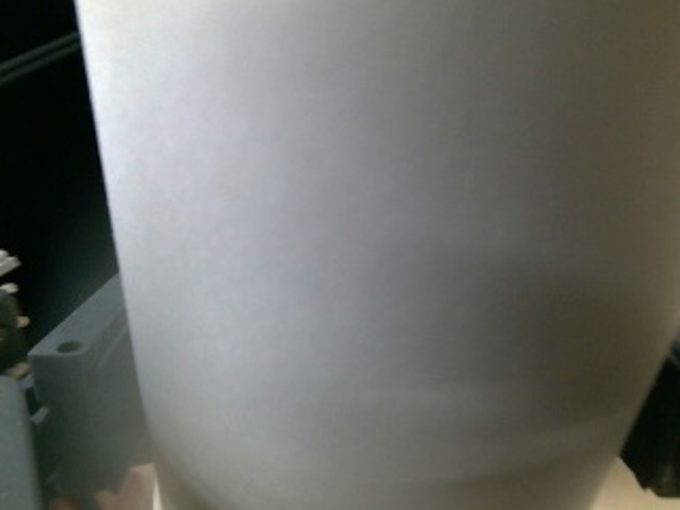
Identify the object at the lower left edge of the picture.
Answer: It is a grey, block-like part with a small round hole in its top, probably part of the gripper.
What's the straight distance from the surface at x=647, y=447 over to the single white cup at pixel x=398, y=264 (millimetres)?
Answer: Around 59 mm.
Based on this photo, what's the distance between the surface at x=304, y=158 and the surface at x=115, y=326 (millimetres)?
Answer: Straight line: 46 mm.
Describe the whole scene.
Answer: A smooth, whitish, rounded object that looks like a cup fills most of the view, narrowing toward the bottom and shaded on its right side. Grey mechanical parts show at the lower left and a dark part at the lower right, with a pale surface just visible at the bottom. The background at the upper left is nearly black.
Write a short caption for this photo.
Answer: A close-up of a smooth, pale cup-like object against a dark background.
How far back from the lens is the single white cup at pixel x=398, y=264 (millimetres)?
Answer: Around 45 mm.
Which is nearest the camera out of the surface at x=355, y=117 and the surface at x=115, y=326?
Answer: That's the surface at x=355, y=117.
